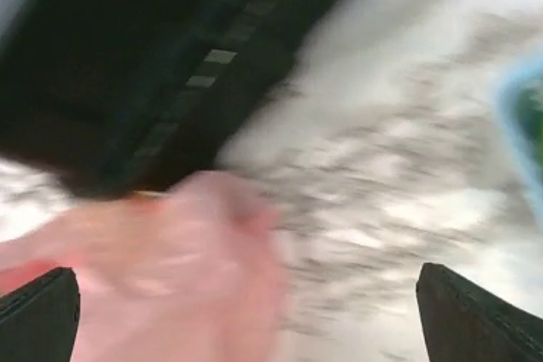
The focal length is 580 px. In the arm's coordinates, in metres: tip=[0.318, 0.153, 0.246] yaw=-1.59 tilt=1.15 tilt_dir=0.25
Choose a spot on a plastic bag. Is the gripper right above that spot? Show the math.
Plastic bag: at (177, 270)
Going straight down, the gripper lands at: (462, 298)
Error right in the picture ≈ -0.130 m
Error up in the picture ≈ 0.017 m
Picture right, in the arm's axes = (cos(yaw), sin(yaw)) = (cos(-1.59), sin(-1.59)) = (-0.019, -1.000)
Picture up, in the arm's axes = (-sin(yaw), cos(yaw)) = (1.000, -0.019)
Move = error right × picture right + error up × picture up = -0.130 × (-0.019, -1.000) + 0.017 × (1.000, -0.019) = (0.019, 0.130) m
Target = tip + move = (0.318, 0.153) + (0.019, 0.130) = (0.337, 0.283) m
Length of the move = √(0.019² + 0.130²) = 0.131 m
Lined up (within 0.02 m)? 0.131 ≥ 0.02, so no
